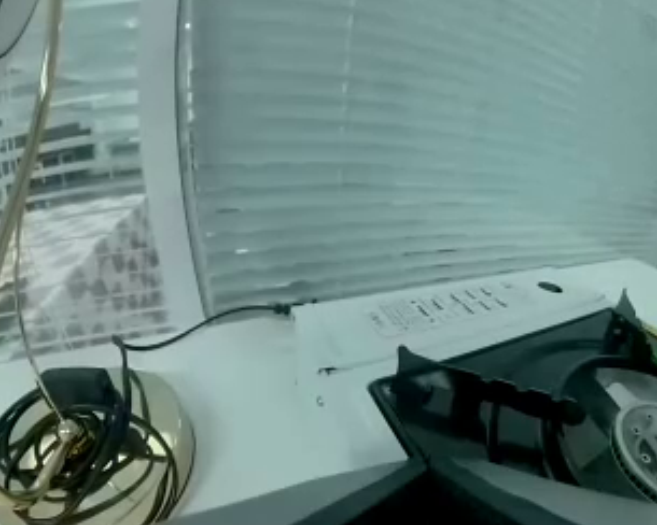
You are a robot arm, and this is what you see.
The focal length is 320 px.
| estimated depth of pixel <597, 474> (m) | 0.091 |
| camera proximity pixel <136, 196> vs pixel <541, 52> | pixel <136, 196> |
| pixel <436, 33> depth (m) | 0.317 |
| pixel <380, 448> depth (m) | 0.125 |
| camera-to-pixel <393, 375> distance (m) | 0.152 |
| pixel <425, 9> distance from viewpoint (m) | 0.304 |
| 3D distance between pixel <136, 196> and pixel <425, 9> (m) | 0.346 |
